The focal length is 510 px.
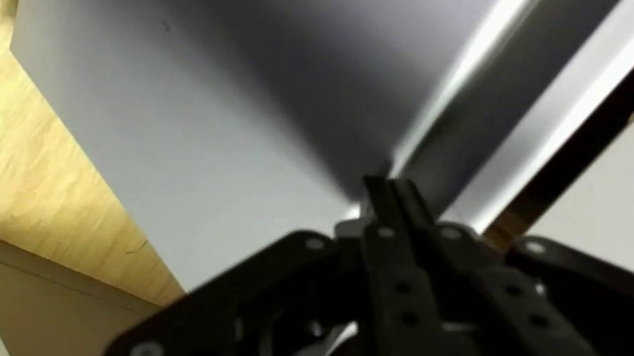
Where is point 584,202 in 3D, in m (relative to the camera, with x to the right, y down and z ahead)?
(0.178, 0.017, 0.352)

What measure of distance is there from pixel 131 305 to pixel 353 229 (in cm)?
66.9

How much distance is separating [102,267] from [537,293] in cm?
66.5

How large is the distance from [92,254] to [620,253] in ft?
1.85

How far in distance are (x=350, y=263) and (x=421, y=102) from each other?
0.06 m

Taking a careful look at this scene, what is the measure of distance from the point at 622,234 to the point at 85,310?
540 millimetres

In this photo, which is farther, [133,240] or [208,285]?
[133,240]

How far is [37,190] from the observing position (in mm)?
497

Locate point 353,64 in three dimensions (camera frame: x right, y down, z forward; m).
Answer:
(0.012, -0.038, 0.171)

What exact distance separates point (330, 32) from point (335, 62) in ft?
0.03

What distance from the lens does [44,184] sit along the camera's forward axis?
496 millimetres

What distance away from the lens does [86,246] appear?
616 millimetres

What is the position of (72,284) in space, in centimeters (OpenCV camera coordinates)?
(-29.4, 12.9, 60.0)

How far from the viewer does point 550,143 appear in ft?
0.48

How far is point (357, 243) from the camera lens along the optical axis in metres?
0.14

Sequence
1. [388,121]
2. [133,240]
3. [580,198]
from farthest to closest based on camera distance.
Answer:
[133,240]
[580,198]
[388,121]

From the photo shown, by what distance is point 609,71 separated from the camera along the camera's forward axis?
0.438ft

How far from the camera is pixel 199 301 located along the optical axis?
0.11 m

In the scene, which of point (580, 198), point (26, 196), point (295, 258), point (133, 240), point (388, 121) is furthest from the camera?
point (133, 240)

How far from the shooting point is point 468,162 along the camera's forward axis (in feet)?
0.51

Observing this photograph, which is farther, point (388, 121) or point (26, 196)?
point (26, 196)

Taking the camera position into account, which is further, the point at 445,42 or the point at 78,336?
the point at 78,336

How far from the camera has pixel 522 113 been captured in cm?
14.4
